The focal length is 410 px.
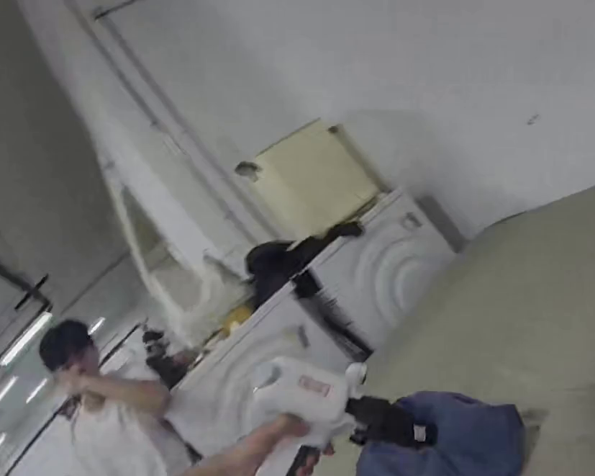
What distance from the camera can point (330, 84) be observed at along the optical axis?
182.4 centimetres

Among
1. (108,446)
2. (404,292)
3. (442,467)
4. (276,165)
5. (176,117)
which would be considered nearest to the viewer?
(442,467)

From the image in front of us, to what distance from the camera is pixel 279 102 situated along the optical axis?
87.19 inches

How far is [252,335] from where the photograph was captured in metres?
1.263

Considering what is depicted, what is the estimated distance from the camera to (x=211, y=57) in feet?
8.180

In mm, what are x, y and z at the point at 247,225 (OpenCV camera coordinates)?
(-283, -73, 2351)

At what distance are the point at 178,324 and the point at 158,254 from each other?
11.784 feet

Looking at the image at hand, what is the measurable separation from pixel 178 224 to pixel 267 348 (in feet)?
4.881

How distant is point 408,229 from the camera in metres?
1.555

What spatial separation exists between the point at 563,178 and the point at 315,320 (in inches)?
37.83

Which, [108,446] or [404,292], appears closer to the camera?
[108,446]

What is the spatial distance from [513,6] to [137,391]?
5.024ft

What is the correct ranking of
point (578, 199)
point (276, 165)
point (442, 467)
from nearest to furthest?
point (442, 467) → point (578, 199) → point (276, 165)

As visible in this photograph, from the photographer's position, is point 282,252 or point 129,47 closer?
point 282,252

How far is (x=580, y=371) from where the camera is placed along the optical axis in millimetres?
402

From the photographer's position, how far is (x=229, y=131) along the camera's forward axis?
2508 mm

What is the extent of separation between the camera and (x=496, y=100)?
1.213m

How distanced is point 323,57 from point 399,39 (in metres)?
0.452

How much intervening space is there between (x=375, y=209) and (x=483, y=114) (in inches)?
20.87

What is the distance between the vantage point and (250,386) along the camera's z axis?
3.946 ft

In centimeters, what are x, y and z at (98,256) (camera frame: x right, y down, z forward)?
(-366.4, 18.3, 710.6)

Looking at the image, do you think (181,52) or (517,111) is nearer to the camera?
(517,111)

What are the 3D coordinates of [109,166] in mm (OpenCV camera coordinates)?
(-1583, -622, 3263)
